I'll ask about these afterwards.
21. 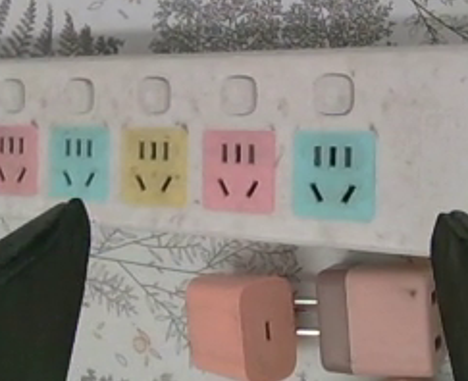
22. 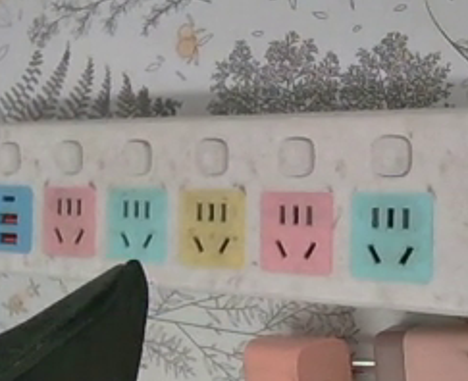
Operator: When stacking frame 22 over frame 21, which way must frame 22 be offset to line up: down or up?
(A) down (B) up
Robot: (B) up
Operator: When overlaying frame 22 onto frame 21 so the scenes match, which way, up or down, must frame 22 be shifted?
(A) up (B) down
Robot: (A) up
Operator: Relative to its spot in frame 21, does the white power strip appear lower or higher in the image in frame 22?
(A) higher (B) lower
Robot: (B) lower
